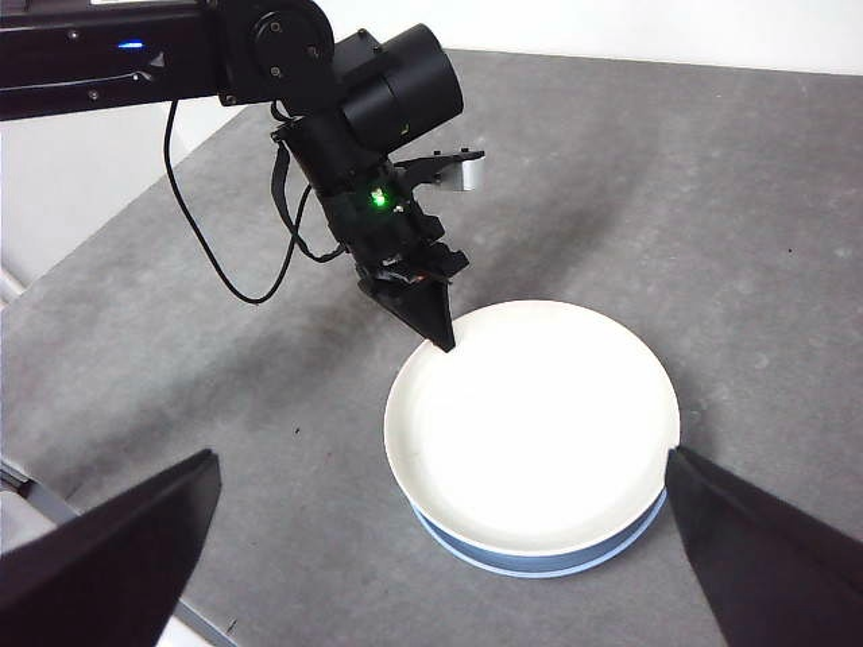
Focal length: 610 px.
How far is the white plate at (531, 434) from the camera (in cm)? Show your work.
Actual size ≈ 19.1 cm
Edge pixels: (490, 550), (570, 305)
Size in pixels = √((570 − 490)² + (550 − 305)²) = 258 px
Depth = focal length × actual size ÷ size in pixels = 610 × 19.1 ÷ 258 = 45.2 cm
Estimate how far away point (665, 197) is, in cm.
61.6
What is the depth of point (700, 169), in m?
0.631
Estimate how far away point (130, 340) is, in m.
0.660
